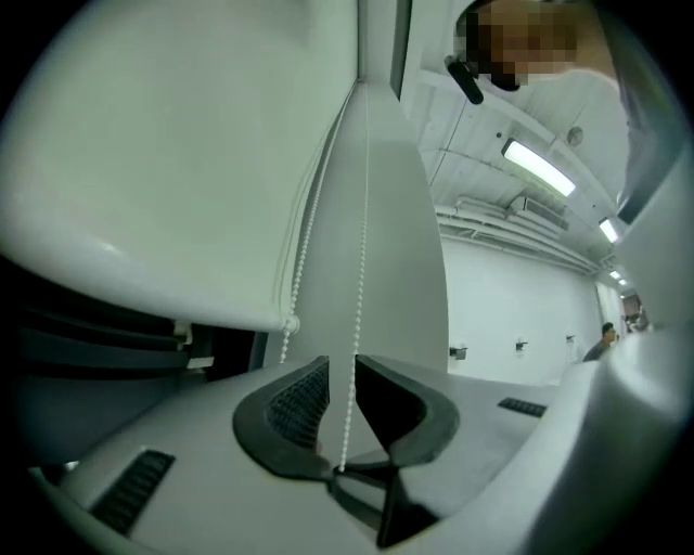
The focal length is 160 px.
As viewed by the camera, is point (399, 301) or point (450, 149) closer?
point (399, 301)

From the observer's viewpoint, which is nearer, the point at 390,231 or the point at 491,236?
the point at 390,231

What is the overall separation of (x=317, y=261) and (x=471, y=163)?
2.426 m

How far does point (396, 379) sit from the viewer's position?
68 millimetres

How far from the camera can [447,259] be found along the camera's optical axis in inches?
82.31

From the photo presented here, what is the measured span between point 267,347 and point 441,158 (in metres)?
2.391

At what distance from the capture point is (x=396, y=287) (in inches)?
8.44

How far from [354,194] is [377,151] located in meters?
0.170

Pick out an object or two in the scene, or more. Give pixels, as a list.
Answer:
- chain [357,326]

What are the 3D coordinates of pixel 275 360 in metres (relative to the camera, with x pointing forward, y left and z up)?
(0.188, 0.091, -0.108)

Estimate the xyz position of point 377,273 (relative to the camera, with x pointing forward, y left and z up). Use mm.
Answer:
(224, -43, 5)

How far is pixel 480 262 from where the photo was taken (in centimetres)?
200.4

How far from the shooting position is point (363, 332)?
0.200m

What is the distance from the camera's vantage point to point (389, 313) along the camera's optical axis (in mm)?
204

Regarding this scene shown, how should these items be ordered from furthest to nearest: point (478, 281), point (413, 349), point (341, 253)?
point (478, 281) → point (341, 253) → point (413, 349)

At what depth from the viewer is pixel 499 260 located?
197.2 cm

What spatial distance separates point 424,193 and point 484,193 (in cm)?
254.3

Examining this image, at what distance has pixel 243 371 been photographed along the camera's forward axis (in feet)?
0.499
